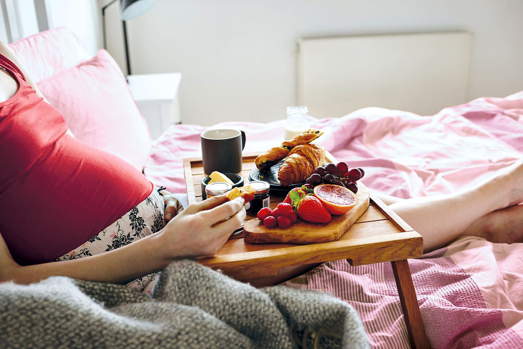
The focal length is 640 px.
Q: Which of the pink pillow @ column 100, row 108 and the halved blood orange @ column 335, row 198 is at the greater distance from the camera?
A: I think the pink pillow.
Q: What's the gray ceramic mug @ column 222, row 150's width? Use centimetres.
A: I'd estimate 9.6 cm.
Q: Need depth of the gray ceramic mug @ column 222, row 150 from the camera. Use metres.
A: Looks like 1.326 m.
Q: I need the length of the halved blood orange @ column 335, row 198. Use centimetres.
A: Estimated 7.7 cm.
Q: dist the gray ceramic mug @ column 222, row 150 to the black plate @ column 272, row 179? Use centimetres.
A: 12.3 cm
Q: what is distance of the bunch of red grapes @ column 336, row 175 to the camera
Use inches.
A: That's 48.3 in.
